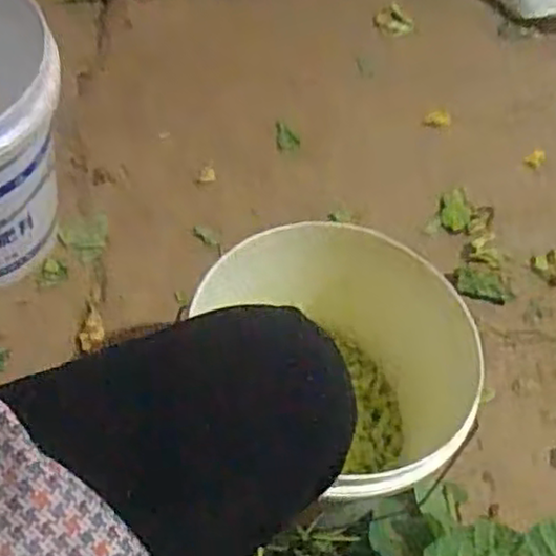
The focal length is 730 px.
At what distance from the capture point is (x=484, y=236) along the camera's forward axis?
1.005m

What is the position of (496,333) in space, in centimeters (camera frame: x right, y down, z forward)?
(25.2, 7.4, 91.6)

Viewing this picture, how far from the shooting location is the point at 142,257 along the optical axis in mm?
917

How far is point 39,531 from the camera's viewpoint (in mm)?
328

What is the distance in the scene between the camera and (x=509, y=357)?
90.2 cm

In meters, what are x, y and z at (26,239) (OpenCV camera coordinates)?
(-0.282, -0.041, 0.814)

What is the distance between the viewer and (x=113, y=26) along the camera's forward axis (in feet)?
3.685

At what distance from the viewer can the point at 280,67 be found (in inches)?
45.60

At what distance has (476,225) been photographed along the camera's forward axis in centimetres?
101.2

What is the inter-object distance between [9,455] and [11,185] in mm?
458

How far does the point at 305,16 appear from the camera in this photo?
1200 millimetres

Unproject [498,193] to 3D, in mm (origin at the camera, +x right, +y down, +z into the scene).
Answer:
(286, -98, 1082)

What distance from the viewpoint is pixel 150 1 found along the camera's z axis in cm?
116.5
